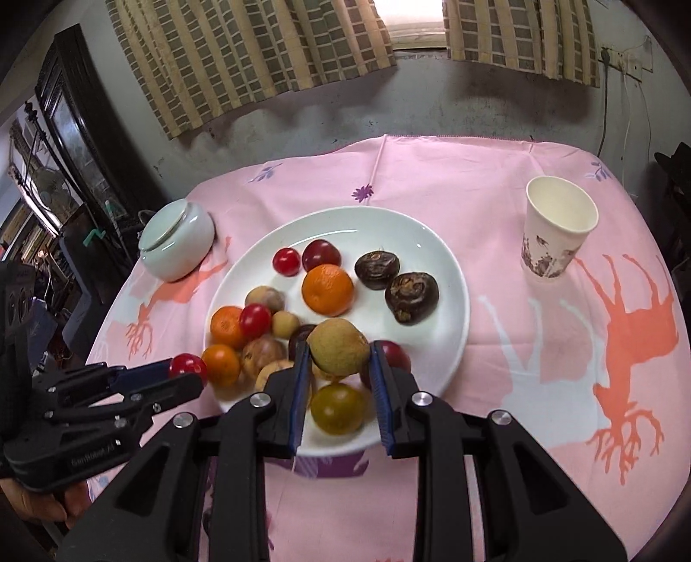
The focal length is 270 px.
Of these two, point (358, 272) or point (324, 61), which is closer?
point (358, 272)

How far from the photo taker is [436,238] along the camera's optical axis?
9.35 inches

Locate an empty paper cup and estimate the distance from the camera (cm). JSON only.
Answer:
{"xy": [557, 225], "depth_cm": 14.7}

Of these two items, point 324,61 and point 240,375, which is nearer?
point 240,375

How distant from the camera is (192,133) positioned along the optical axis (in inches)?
34.84

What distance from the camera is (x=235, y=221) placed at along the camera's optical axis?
0.389m

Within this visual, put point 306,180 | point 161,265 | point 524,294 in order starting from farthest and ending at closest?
point 306,180 > point 161,265 > point 524,294

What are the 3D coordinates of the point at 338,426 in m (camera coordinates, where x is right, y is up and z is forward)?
(-0.003, -0.098, 0.163)

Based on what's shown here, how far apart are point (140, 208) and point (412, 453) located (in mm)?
1507

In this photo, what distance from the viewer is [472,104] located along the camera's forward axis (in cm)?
61.9

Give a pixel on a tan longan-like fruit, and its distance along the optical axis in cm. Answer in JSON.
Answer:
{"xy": [339, 352], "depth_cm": 10.9}

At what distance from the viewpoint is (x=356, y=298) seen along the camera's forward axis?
0.845 ft

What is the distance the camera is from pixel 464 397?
179 millimetres

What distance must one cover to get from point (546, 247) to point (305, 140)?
910 mm

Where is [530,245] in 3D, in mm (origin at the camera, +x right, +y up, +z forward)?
(170, 33, 194)

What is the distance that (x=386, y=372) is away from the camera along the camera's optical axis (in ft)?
0.309

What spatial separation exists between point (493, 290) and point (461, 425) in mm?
191

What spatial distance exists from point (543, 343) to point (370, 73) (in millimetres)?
829

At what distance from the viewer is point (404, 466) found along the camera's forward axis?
0.529ft
